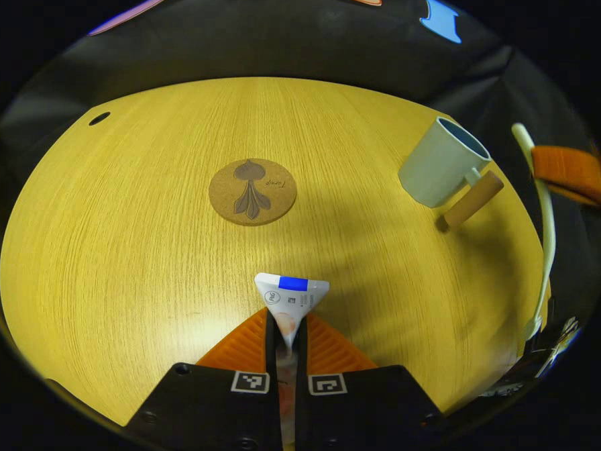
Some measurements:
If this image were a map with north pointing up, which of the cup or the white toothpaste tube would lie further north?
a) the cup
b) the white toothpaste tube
a
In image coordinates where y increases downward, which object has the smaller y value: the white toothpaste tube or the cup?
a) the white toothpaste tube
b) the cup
b
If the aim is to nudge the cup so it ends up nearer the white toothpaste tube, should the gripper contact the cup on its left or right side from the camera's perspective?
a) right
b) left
a
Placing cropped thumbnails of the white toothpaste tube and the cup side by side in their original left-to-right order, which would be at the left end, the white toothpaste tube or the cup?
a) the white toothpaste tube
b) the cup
a
